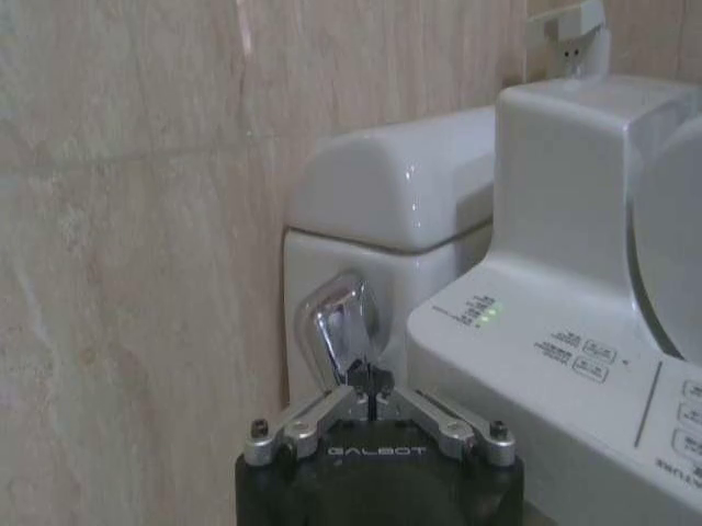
The spot at (475, 444) and the spot at (239, 176): how much farther off is the second one? -> About 21.8cm.
The chrome flush lever at pixel (338, 328) and the spot at (427, 77): how much farther off is the second one? -> About 34.6cm.
The spot at (576, 128) and the spot at (127, 96): how much farther off is the second one? -> About 9.6cm.
The spot at (35, 42) and the spot at (410, 33): how much farther off is the second one? -> About 29.0cm.
